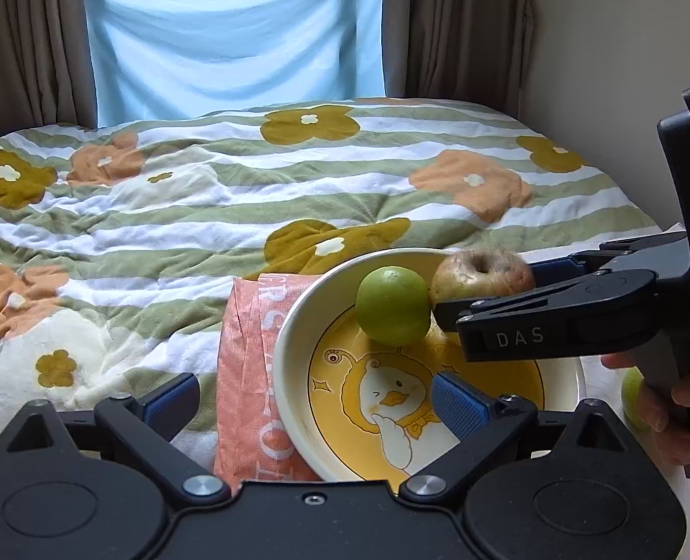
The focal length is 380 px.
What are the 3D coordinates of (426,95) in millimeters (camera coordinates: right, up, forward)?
(331, 724, 1335)

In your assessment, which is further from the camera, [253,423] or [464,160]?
[464,160]

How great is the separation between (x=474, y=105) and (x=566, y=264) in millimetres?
1258

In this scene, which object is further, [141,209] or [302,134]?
[302,134]

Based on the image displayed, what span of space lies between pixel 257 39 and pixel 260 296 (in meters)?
1.276

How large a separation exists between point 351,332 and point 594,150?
121.3 cm

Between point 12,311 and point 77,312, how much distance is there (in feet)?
0.505

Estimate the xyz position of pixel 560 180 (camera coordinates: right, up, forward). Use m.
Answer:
(0.551, 0.252, 0.822)

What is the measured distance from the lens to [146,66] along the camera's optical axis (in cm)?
109.1

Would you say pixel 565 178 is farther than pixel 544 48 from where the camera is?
No

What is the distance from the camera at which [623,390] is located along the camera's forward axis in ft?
0.692

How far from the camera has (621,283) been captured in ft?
0.410

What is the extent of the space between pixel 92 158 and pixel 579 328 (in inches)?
44.63

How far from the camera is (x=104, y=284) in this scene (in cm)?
56.6

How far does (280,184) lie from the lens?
766mm

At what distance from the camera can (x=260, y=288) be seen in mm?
292

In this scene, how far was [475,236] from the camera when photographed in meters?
0.671

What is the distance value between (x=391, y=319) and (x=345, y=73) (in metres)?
1.396

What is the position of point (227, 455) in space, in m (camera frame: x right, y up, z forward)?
(-0.064, -0.098, 0.188)

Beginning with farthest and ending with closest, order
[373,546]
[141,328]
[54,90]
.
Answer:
[54,90], [141,328], [373,546]

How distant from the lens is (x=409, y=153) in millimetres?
874

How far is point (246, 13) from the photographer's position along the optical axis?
1.077 meters

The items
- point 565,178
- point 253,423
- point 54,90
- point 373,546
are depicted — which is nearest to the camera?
point 373,546
